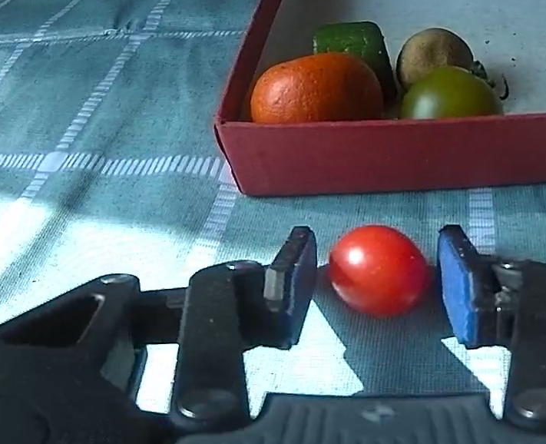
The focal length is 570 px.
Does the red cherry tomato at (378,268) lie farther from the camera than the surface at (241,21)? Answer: No.
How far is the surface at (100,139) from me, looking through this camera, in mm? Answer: Roughly 253mm.
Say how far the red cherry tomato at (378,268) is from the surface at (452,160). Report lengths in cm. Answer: Just about 4.9cm.
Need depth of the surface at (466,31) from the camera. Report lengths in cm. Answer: That's 24.8cm.
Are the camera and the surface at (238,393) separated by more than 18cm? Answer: No.
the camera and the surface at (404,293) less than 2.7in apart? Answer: No.
